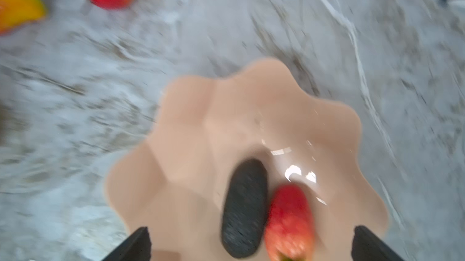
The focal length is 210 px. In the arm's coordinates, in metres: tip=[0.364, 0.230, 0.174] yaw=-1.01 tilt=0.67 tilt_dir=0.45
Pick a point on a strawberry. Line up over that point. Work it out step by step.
Strawberry: pixel (290, 235)
Spot straight below the gripper: (240, 197)
Gap right in the picture ≈ 0.046 m
Gap up in the picture ≈ -0.031 m
Picture right, in the arm's axes = (cos(yaw), sin(yaw)) = (cos(-1.01), sin(-1.01)) = (0.532, -0.847)
Picture up, in the arm's axes = (-sin(yaw), cos(yaw)) = (0.847, 0.532)
Move = gap right × picture right + gap up × picture up = 0.046 × (0.532, -0.847) + (-0.031) × (0.847, 0.532) = (-0.002, -0.055) m
Goal = tip + move = (0.364, 0.230) + (-0.002, -0.055) = (0.362, 0.175) m
Distance to move = √((-0.002)² + (-0.055)²) = 0.055 m
Already lined up (within 0.02 m)? 0.055 ≥ 0.02, so no
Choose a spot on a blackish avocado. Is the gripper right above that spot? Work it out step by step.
Blackish avocado: pixel (245, 205)
Spot straight below the gripper: (240, 197)
Gap right in the picture ≈ 0.004 m
Gap up in the picture ≈ -0.006 m
Picture right, in the arm's axes = (cos(yaw), sin(yaw)) = (cos(-1.01), sin(-1.01)) = (0.532, -0.847)
Picture up, in the arm's axes = (-sin(yaw), cos(yaw)) = (0.847, 0.532)
Move = gap right × picture right + gap up × picture up = 0.004 × (0.532, -0.847) + (-0.006) × (0.847, 0.532) = (-0.003, -0.007) m
Goal = tip + move = (0.364, 0.230) + (-0.003, -0.007) = (0.361, 0.223) m
Distance to move = √((-0.003)² + (-0.007)²) = 0.008 m
Lined up (within 0.02 m)? 0.008 < 0.02, so yes
